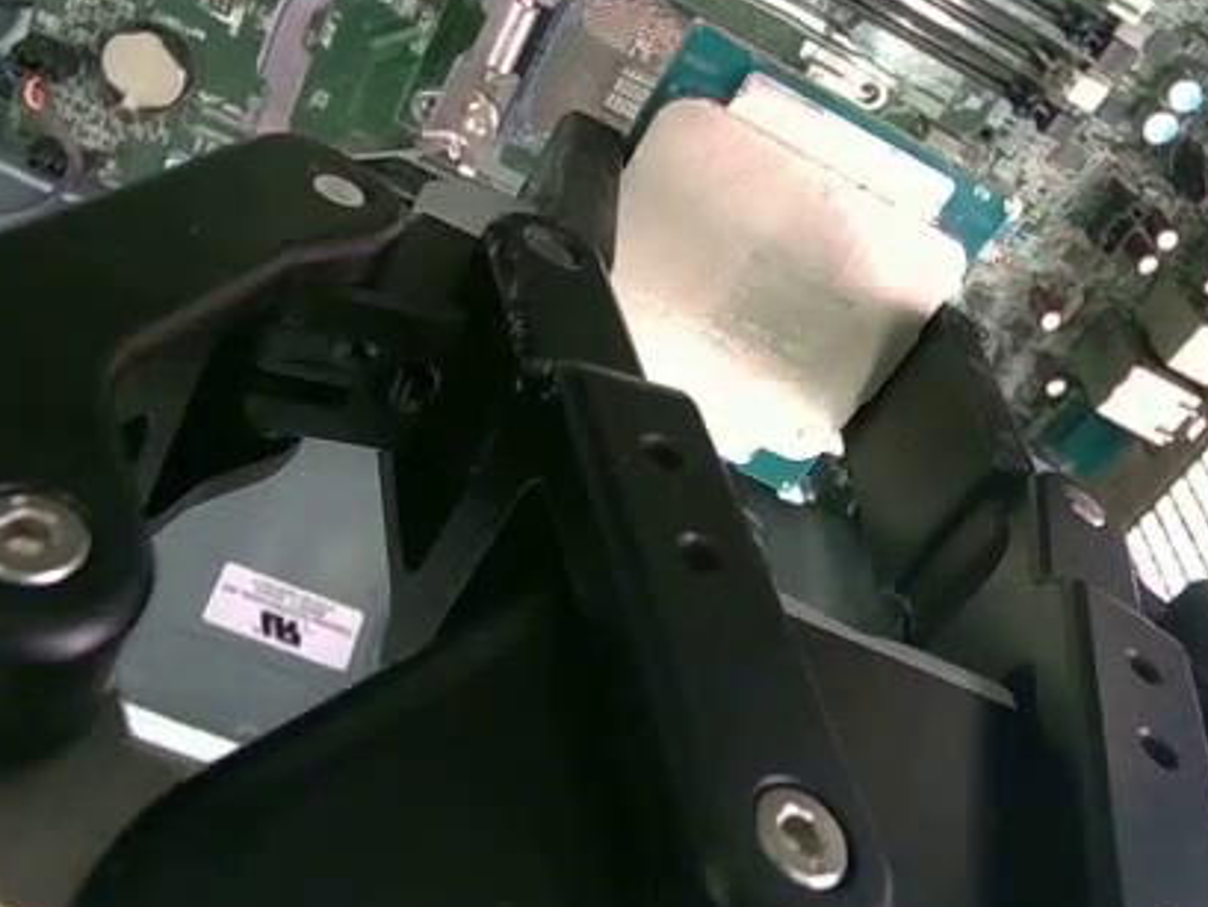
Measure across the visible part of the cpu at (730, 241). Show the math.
Physical size ≈ 4.2 cm
Edges: (625, 173), (902, 354)
Size in pixels = √((902 − 625)² + (354 − 173)²) = 331 px
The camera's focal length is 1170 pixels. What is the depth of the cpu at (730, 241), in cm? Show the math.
Distance = focal length × physical size / size in pixels = 1170 × 4.2 / 331 = 14.8 cm
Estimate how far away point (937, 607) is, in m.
0.123
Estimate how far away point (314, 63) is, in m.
0.290
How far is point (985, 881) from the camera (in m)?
0.074
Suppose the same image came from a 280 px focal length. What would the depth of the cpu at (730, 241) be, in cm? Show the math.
Distance = focal length × physical size / size in pixels = 280 × 4.2 / 331 = 3.6 cm
